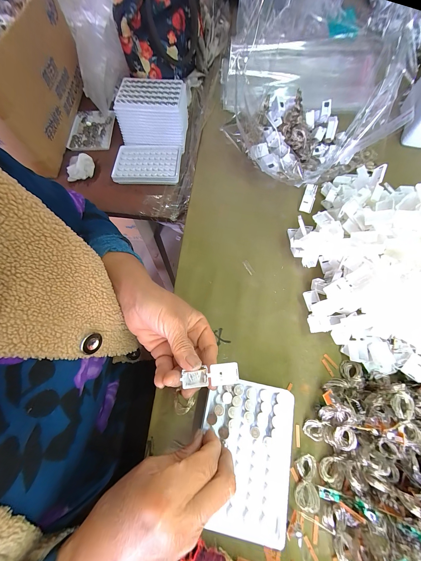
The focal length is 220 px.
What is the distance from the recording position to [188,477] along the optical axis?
0.16m

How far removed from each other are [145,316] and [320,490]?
0.848ft

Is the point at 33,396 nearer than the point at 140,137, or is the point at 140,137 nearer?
the point at 33,396

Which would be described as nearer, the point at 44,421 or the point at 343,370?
the point at 44,421

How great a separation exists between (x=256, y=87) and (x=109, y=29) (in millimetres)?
308

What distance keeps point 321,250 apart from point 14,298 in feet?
1.16

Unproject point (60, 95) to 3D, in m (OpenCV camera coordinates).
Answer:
(-0.309, -0.382, 0.449)

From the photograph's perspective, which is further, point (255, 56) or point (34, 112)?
point (255, 56)

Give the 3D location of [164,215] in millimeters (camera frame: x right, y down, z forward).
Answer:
(-88, -123, 415)

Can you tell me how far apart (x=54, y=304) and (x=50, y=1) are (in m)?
0.64

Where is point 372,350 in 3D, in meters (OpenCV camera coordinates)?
(0.202, 0.088, 0.272)

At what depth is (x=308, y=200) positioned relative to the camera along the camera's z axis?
1.210 feet

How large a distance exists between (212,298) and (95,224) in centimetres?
20.3

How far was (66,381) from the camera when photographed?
9.05 inches

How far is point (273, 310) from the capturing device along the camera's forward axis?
301 mm

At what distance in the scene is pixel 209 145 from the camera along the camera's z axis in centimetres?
42.8

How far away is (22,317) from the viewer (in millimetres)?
195

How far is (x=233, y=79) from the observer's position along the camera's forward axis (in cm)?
43.6

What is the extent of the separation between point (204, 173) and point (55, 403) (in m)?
0.40

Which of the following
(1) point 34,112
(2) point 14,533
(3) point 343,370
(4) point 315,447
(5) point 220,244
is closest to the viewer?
(2) point 14,533

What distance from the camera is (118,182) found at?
1.428ft

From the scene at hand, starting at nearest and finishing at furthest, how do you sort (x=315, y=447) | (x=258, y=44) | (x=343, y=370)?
(x=315, y=447)
(x=343, y=370)
(x=258, y=44)

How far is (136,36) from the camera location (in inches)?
16.68
